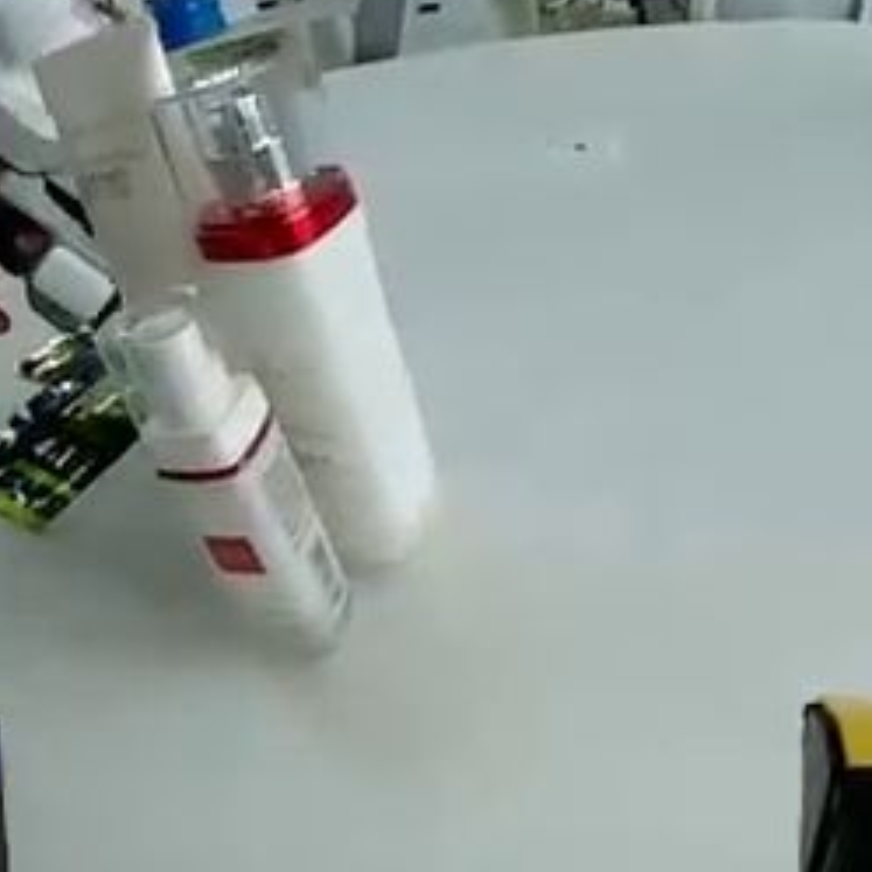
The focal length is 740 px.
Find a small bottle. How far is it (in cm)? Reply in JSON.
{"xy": [215, 446], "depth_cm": 17.4}
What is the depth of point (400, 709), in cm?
19.9
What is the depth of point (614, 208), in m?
0.437
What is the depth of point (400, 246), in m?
0.460
